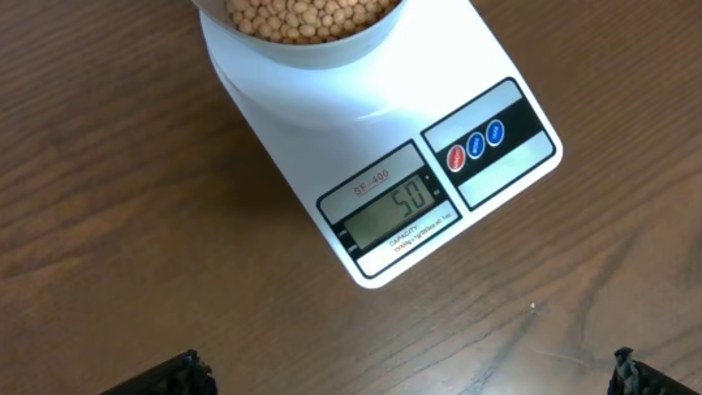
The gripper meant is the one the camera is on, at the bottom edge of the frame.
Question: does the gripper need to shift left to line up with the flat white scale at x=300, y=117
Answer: Yes.

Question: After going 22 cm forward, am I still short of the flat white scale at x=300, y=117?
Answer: No.

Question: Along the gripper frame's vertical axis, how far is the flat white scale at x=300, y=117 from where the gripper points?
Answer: Up: 2.8 cm.

